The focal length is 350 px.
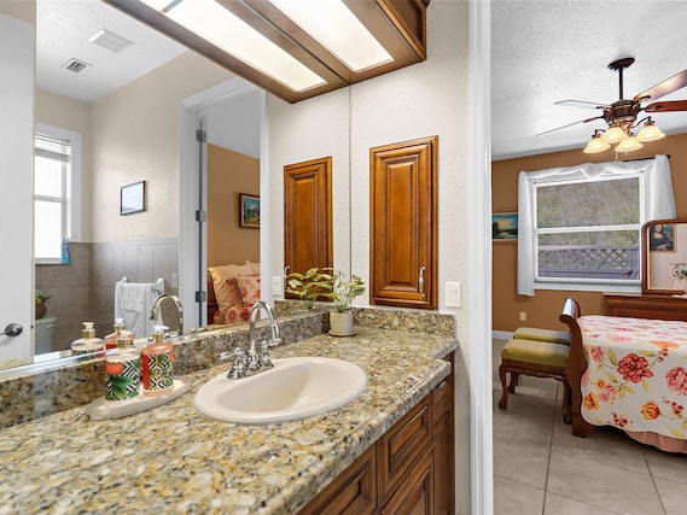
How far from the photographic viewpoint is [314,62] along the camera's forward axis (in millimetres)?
1606

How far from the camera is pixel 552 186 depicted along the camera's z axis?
4802mm

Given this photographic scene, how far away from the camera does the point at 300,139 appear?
173cm

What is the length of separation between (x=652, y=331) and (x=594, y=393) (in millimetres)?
764

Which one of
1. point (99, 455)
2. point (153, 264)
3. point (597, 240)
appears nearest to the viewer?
point (99, 455)

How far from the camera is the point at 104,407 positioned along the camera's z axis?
78 cm

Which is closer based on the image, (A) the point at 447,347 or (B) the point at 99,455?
(B) the point at 99,455

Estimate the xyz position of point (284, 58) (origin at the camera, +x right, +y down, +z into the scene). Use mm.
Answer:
(-263, -882, 1543)

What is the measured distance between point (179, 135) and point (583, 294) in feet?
16.8

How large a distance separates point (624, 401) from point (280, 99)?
2753 mm

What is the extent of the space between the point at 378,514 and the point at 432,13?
1908 millimetres

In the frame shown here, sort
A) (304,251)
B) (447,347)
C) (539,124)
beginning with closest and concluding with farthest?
(447,347)
(304,251)
(539,124)

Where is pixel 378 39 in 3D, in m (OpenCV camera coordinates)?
(0.15, -0.92, 1.47)

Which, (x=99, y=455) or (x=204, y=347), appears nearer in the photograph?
(x=99, y=455)

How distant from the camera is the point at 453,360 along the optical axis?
151 cm

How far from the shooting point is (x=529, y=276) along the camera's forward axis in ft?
16.1

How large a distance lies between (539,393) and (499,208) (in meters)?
2.86

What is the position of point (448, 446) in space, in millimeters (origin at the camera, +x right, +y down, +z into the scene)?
(435, 787, 1455)

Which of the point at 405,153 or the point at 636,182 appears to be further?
the point at 636,182

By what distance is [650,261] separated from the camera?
4167 mm

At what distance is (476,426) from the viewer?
1480mm

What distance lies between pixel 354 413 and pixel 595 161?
17.0 ft

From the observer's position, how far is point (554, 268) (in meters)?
4.83
